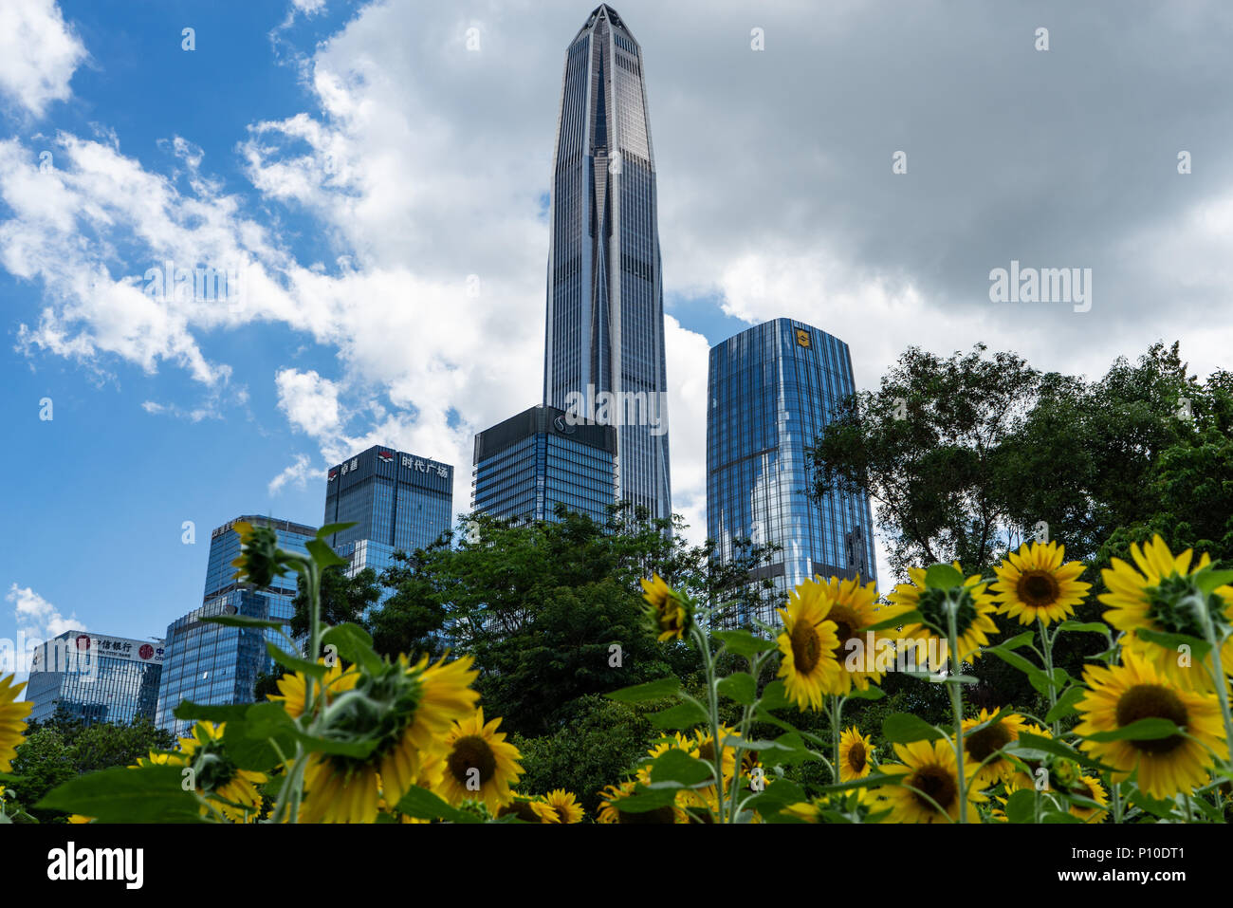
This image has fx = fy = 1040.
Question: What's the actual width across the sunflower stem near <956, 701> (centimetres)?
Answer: 1.3

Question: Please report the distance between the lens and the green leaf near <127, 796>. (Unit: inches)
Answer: 35.4

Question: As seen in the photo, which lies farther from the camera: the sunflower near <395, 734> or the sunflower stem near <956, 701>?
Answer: sunflower stem

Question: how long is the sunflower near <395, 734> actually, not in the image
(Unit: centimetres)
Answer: 19.5

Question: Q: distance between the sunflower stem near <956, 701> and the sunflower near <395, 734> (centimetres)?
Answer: 77.5

